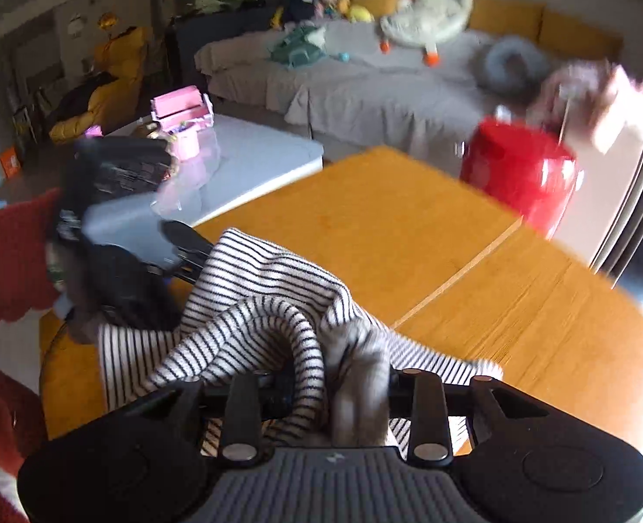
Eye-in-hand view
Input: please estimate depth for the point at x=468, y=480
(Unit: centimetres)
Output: Roughly 4.2 centimetres from the viewpoint.
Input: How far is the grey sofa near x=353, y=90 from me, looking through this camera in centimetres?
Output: The camera is 120.2 centimetres from the grey sofa near x=353, y=90.
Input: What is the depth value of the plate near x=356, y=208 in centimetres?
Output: No plate in view, so I can't say.
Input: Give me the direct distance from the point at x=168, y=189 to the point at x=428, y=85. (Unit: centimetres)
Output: roughly 109.7 centimetres
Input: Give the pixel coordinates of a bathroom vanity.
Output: The camera can't see the bathroom vanity from here.
